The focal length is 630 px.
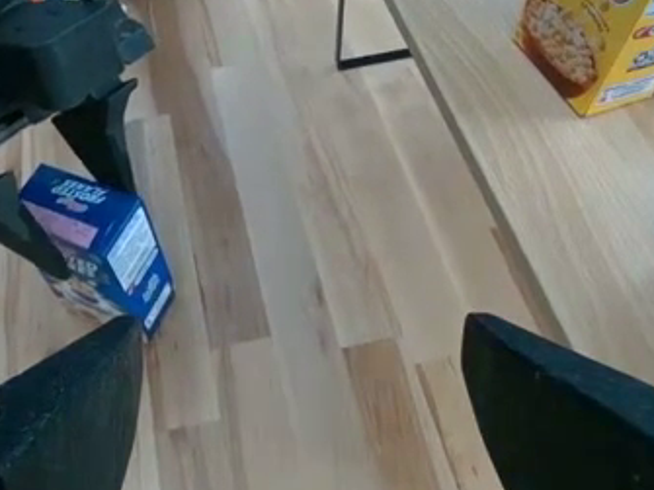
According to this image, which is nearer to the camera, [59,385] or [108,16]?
[59,385]

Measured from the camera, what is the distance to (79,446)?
7.5 centimetres

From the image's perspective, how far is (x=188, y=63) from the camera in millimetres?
587

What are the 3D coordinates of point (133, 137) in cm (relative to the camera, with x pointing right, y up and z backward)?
(-16.9, 9.4, -53.5)

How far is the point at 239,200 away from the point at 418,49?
189 mm

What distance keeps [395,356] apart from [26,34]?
301mm

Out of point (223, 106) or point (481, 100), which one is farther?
point (223, 106)

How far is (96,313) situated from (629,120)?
33.6cm

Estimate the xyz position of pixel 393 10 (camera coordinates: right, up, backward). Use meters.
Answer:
(0.041, 0.150, -0.410)

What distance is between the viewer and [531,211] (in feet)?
1.06

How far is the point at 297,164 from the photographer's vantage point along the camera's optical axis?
0.52m

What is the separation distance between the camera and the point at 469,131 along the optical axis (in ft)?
1.15

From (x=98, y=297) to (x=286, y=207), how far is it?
17.6 cm

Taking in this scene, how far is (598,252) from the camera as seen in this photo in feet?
1.02

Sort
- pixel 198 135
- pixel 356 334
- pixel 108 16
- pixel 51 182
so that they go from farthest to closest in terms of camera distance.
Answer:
1. pixel 198 135
2. pixel 356 334
3. pixel 51 182
4. pixel 108 16

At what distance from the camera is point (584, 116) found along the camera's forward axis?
355 millimetres

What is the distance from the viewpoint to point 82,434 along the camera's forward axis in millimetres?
76

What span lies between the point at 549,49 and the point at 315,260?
21.0 cm

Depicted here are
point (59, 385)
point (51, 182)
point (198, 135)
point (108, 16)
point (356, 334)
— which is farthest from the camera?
point (198, 135)

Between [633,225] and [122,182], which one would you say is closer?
[633,225]

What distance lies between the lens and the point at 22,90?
0.864ft

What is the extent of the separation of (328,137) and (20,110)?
295 mm

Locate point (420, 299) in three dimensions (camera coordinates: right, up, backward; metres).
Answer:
(0.064, -0.038, -0.461)
